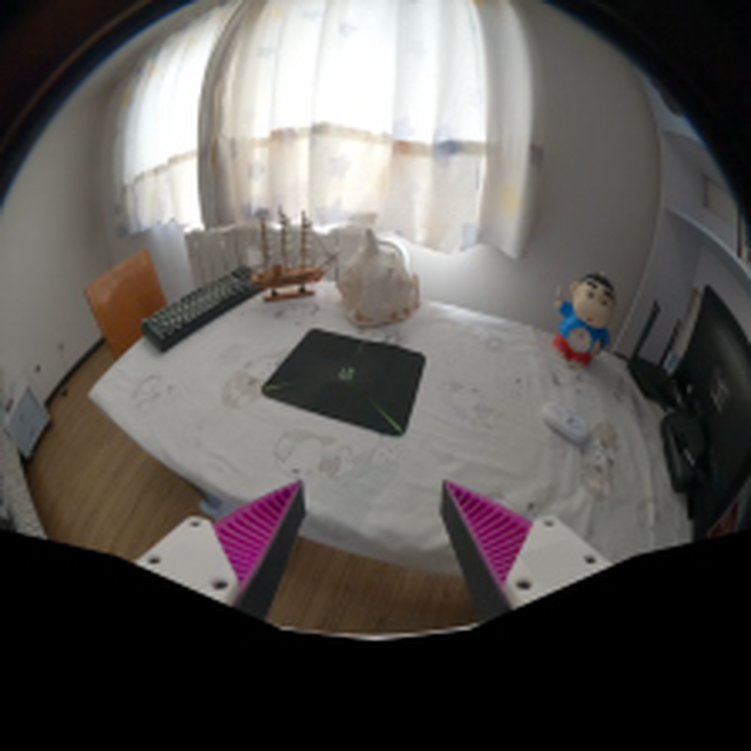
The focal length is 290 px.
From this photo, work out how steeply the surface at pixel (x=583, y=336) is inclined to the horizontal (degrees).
roughly 88 degrees
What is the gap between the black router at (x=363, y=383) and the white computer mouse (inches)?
roughly 9.1in
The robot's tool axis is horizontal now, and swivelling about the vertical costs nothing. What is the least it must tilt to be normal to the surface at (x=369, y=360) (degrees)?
roughly 90 degrees
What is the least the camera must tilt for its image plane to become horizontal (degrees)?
roughly 46 degrees
